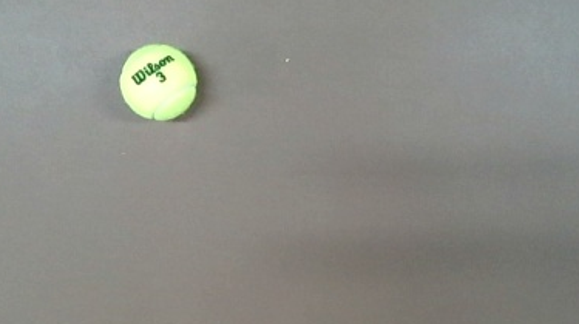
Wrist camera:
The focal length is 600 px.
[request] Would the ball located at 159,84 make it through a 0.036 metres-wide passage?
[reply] nope
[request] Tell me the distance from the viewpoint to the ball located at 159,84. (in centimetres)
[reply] 52 centimetres from the camera.
